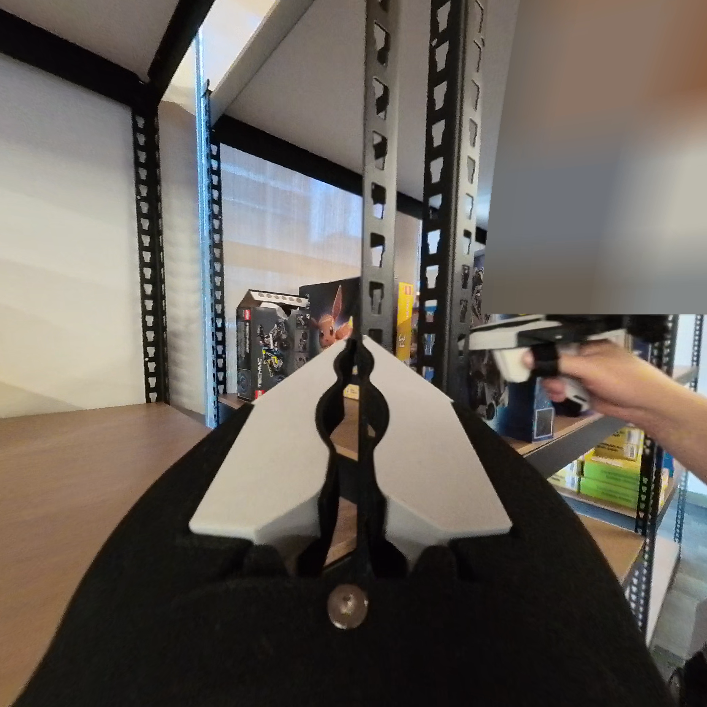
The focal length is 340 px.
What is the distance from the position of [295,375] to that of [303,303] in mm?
655

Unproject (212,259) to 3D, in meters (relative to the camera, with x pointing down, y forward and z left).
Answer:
(-0.195, 0.739, 0.303)

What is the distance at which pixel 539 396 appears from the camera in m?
0.442

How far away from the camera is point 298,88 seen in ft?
2.168

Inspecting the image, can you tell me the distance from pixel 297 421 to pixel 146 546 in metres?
0.040

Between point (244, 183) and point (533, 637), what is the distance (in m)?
0.905

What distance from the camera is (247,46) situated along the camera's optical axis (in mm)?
554

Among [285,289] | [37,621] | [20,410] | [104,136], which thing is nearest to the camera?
[37,621]

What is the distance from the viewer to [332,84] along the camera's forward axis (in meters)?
0.647

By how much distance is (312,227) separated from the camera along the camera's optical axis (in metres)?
0.940

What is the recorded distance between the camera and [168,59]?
1.842 ft

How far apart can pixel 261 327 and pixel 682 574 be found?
2.711m

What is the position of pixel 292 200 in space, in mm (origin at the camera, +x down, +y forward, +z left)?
(-384, 888, 158)

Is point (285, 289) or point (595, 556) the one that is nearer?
point (595, 556)

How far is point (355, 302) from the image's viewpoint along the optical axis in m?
0.739

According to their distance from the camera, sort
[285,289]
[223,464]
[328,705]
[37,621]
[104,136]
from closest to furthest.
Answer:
[328,705], [223,464], [37,621], [104,136], [285,289]

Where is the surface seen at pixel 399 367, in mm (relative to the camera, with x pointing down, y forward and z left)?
(5, 111, -15)

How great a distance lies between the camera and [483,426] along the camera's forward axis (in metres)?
0.087

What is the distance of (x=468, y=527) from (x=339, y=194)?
3.449ft

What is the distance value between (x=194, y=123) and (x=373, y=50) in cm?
67.6

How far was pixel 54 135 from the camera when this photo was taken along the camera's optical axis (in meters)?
0.583

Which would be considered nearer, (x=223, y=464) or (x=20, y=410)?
(x=223, y=464)
